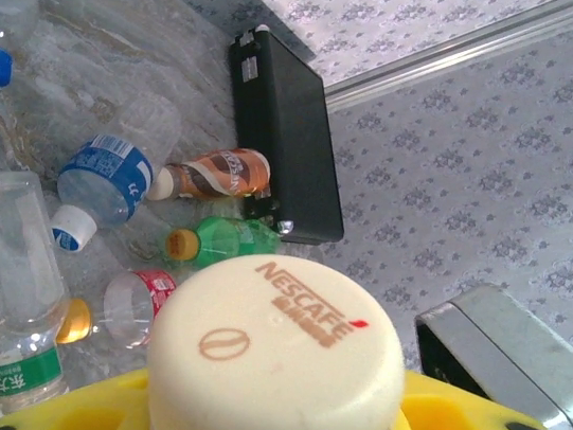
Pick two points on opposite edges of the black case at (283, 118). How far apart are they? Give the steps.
Actual size ≈ 29.5 cm
Opposite edges: (275, 36), (296, 241)
Size in pixels = √((296 - 275)² + (241 - 36)²) = 206 px
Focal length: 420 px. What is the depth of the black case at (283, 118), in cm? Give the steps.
Depth = focal length × actual size / size in pixels = 420 × 29.5 / 206 = 60.1 cm
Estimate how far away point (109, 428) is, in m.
0.066
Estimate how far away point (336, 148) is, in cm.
87.4
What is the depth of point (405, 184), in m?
0.786
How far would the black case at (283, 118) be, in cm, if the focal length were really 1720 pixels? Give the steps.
Depth = focal length × actual size / size in pixels = 1720 × 29.5 / 206 = 246.3 cm
